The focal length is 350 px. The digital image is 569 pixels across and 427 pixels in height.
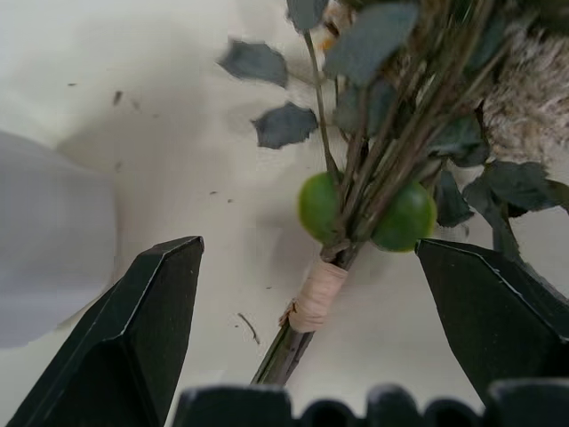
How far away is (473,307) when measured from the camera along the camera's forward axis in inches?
3.05

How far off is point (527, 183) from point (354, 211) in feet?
0.19

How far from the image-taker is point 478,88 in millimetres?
110

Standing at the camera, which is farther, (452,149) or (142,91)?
(142,91)

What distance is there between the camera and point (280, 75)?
15.0cm

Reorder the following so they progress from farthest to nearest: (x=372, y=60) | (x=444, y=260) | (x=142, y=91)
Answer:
(x=142, y=91)
(x=372, y=60)
(x=444, y=260)

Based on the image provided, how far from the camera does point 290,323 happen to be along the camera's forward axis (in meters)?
0.12

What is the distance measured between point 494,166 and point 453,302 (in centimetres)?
5.8

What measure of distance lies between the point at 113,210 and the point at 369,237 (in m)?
0.10

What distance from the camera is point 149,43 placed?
6.68 inches

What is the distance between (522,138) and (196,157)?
12.4 centimetres

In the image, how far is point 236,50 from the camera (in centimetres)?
15.2

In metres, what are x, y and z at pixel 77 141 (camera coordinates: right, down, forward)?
(-0.096, -0.033, 0.165)

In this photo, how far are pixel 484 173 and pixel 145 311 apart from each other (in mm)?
116

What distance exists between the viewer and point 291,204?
0.14 meters

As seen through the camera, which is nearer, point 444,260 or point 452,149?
point 444,260

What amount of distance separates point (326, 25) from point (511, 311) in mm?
115

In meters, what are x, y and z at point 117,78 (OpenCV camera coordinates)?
(-0.079, -0.065, 0.169)

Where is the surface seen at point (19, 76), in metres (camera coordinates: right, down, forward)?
(-0.133, -0.069, 0.177)

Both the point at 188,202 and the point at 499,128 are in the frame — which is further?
the point at 188,202

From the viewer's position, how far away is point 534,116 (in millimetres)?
112

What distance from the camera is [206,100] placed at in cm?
15.9

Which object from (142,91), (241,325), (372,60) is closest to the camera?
(372,60)
